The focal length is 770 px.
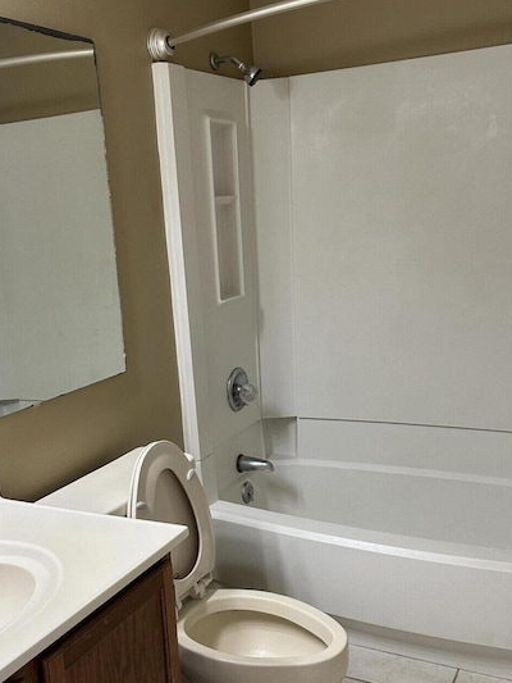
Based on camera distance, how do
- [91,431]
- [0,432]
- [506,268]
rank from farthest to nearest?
1. [506,268]
2. [91,431]
3. [0,432]

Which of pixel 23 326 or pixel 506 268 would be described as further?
pixel 506 268

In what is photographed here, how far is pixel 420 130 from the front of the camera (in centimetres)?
291

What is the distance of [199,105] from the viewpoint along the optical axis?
2.65m

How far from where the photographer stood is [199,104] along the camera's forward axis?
265 centimetres

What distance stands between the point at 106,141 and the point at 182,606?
4.34 feet

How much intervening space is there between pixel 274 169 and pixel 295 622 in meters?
1.78

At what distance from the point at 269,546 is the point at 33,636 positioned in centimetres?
139

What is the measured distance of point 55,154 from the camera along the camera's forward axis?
2.06m

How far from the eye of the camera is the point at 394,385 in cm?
308

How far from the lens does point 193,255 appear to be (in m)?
2.59

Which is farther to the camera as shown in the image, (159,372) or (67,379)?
(159,372)

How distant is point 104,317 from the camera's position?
222 centimetres

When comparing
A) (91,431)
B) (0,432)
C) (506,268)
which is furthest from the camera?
(506,268)

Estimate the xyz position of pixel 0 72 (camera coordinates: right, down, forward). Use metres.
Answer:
(-0.61, -0.64, 1.86)

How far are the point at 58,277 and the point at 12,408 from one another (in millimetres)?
390

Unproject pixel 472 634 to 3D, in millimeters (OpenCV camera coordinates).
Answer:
(644, 873, 2285)

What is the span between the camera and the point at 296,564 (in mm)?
2464

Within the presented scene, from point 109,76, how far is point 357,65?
1.11 meters

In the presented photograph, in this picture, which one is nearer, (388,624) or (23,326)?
(23,326)

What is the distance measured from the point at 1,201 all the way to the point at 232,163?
1.20 m

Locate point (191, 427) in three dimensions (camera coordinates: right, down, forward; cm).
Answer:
(-23, 30, 266)

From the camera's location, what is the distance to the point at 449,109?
9.37 ft
